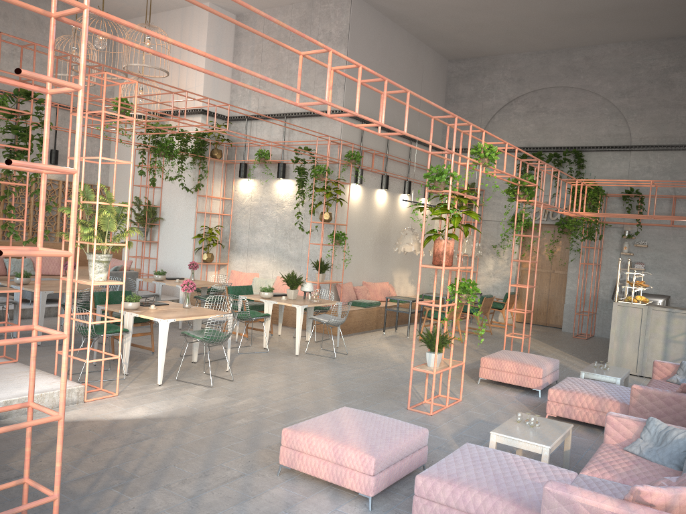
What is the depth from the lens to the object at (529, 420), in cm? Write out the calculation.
Edges: (516, 418), (539, 422)
True span parallel to the image plane ≈ 22.2 cm
Span in the image = √((539 - 516)² + (422 - 418)²) = 23 px
Focal length ≈ 590 px
Distance from the camera = focal length · true span / span in the image = 590 · 22.2 / 23 = 569.5 cm
